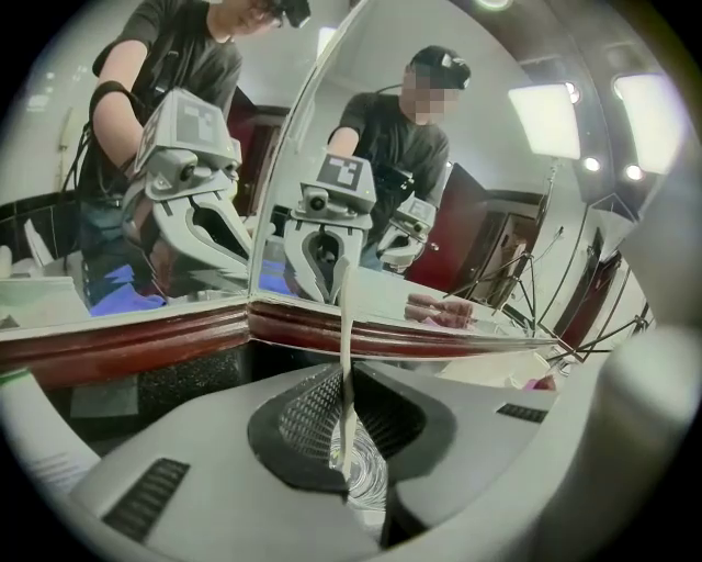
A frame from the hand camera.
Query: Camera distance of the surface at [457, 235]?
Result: 158.4 cm.
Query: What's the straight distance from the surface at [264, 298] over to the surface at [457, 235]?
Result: 201.2 cm.
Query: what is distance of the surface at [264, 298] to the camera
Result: 11.4 cm.
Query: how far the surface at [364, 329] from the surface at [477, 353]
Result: 21.1 cm.
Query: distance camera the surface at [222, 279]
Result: 9.1 cm.
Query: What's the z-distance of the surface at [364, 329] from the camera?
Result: 14.0 cm.
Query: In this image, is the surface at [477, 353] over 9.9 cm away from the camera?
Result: Yes.
